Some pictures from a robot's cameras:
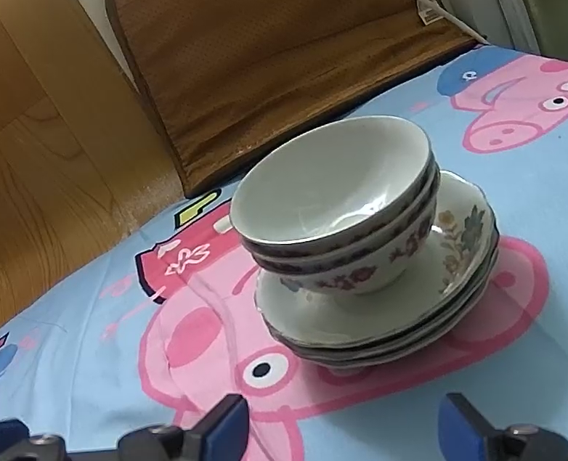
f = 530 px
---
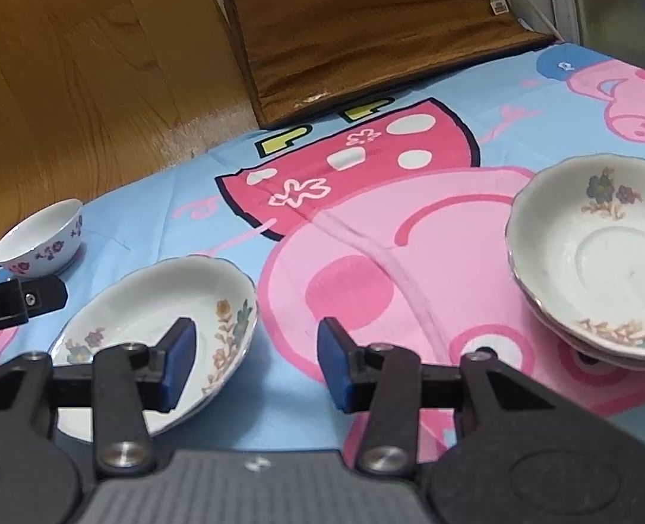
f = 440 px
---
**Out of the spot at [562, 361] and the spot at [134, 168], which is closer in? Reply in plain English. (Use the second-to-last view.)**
That's the spot at [562, 361].

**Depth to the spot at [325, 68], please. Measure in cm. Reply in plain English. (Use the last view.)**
Estimated at 48.1 cm.

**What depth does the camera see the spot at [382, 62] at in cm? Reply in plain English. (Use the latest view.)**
47.8 cm, roughly.

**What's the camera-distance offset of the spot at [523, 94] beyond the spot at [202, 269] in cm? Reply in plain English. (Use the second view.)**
It's 13.8 cm farther away.

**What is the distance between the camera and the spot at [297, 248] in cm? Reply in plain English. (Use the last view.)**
Roughly 25.3 cm.

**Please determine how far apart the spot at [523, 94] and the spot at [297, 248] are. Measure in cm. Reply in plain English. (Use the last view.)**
About 24.1 cm, straight-line.

